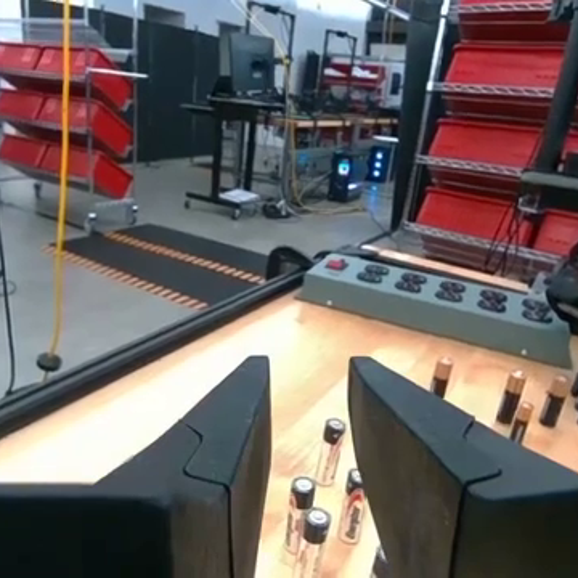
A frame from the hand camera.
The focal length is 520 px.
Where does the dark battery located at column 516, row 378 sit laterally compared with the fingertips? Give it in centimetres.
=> right by 21.3 centimetres
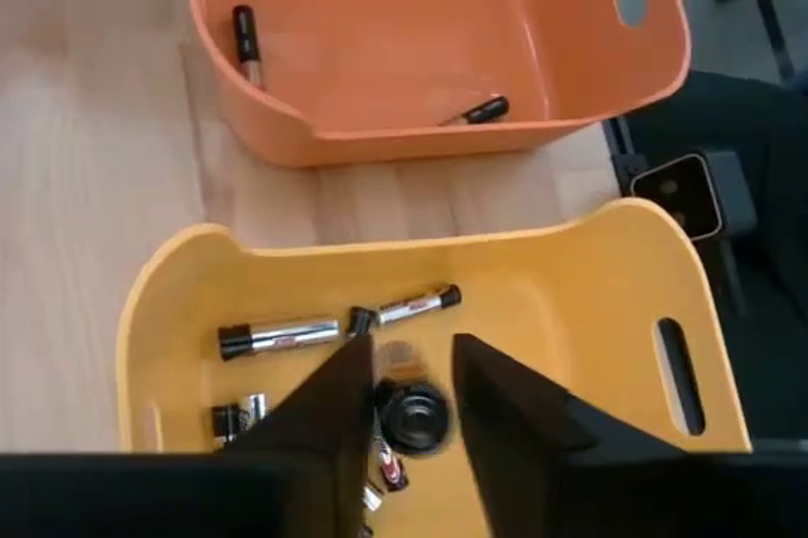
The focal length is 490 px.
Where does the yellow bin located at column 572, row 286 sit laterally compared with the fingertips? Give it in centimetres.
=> right by 8.8 centimetres
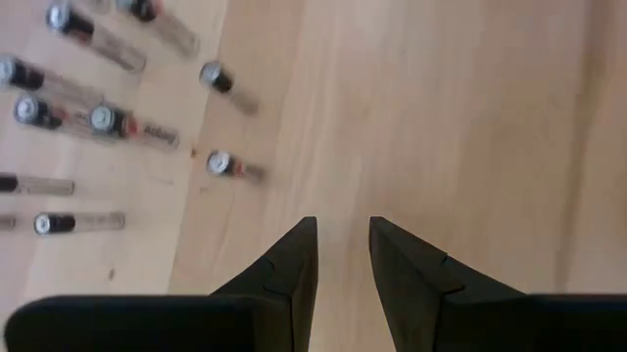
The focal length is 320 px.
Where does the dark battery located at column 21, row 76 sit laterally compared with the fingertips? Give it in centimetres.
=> left by 15.2 centimetres
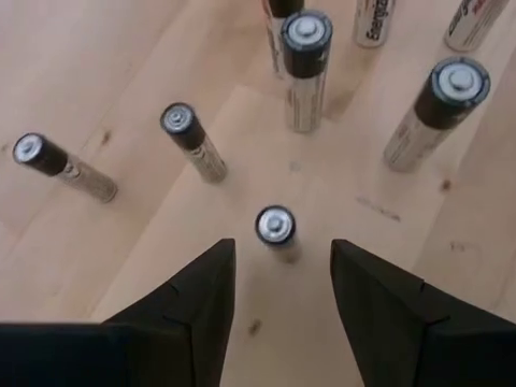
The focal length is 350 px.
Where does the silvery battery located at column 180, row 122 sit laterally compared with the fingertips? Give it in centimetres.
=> left by 3.2 centimetres
